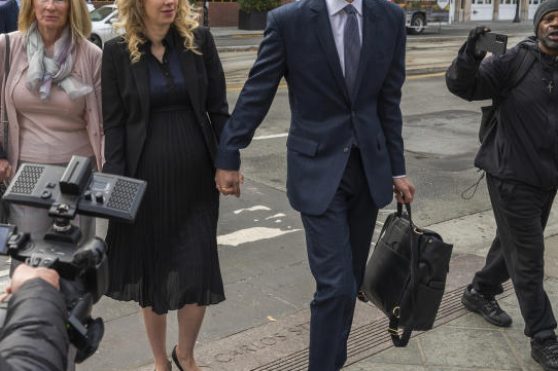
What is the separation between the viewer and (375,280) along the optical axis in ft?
10.9

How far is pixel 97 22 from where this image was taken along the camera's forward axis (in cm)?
1921

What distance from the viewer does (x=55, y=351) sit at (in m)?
1.38

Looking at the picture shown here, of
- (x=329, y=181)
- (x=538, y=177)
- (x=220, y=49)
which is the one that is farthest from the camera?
(x=220, y=49)

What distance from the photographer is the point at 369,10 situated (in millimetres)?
3195

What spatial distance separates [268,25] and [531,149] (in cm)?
155

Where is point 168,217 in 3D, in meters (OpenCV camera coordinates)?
(-0.51, 0.15, 3.15)

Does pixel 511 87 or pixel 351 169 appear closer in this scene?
pixel 351 169

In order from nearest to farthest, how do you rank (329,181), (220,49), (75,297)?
(75,297), (329,181), (220,49)

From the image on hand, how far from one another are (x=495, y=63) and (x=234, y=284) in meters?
2.15

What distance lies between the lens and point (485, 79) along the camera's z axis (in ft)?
12.1

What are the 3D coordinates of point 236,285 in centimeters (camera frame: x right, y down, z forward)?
(-29, 66, 459)

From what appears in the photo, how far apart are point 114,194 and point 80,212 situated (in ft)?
0.33

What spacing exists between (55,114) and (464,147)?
691 centimetres

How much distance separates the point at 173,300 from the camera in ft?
10.3

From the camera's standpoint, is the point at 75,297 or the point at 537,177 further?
the point at 537,177

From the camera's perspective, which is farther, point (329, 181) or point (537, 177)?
point (537, 177)

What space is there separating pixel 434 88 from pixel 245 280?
1028cm

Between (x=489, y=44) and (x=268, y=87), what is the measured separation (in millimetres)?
1153

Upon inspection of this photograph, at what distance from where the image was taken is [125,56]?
3.12 m

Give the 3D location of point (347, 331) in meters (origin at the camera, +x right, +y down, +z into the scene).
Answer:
(0.31, 0.67, 3.26)

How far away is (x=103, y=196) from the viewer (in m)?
1.82

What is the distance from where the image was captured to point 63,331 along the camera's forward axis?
1432mm
